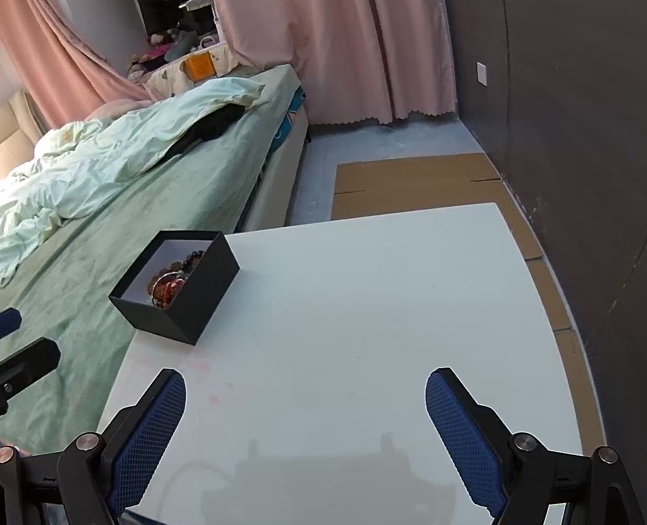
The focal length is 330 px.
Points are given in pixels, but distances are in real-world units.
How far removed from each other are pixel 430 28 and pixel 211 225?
55.30 inches

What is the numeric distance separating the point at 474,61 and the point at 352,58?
0.584 metres

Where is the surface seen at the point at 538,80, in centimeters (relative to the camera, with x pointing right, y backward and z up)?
(59.3, -67.0, 50.5)

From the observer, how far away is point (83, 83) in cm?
145.1

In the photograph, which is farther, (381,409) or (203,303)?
(203,303)

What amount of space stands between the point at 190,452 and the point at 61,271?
51.3 centimetres

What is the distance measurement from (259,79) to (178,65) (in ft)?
2.189

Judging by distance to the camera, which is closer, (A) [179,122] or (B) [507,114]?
(A) [179,122]

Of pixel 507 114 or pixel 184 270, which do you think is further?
pixel 507 114

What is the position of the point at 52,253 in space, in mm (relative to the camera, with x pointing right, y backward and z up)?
(-599, -559, 30)

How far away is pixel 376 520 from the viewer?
170 millimetres

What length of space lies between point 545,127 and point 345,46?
103.7 cm

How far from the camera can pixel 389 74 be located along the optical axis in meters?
1.411

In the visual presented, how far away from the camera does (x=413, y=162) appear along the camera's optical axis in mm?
1342

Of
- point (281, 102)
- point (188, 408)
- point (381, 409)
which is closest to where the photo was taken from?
point (381, 409)

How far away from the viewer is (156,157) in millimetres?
743

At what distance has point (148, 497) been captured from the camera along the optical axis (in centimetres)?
19.8

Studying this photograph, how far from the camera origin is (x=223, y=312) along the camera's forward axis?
0.342 metres

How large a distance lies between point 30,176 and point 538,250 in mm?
1935

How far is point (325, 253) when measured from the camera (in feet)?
1.231

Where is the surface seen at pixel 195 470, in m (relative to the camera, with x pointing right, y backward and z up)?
(-0.102, -0.217, -0.168)

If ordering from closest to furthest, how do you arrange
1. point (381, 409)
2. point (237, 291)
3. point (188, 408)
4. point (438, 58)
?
point (381, 409)
point (188, 408)
point (237, 291)
point (438, 58)

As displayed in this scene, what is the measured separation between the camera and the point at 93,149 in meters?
1.025
